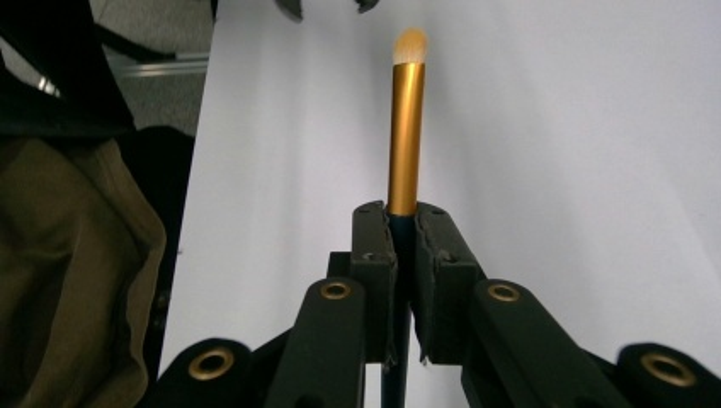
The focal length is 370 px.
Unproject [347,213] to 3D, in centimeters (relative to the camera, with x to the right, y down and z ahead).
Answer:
(-0.7, 0.5, 22.1)

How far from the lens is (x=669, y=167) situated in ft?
0.75

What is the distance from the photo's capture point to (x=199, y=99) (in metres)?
1.01

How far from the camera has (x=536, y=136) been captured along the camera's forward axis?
9.54 inches

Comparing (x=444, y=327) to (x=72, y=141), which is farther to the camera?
(x=72, y=141)

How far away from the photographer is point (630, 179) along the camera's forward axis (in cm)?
22.5

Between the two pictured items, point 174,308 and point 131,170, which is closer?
point 174,308

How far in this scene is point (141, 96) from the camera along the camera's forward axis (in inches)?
40.67

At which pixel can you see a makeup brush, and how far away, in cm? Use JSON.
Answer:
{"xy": [407, 128], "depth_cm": 8.5}

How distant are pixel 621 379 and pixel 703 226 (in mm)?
221

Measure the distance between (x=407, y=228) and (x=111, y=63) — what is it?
1329 mm

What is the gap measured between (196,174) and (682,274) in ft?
0.94

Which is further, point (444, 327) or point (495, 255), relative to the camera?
point (495, 255)

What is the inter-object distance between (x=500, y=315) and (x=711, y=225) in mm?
231

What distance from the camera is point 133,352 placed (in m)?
0.28

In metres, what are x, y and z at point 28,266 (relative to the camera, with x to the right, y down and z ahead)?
(-0.239, 0.044, 0.264)

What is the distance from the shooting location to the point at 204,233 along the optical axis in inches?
8.60

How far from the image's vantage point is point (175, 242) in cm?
31.5
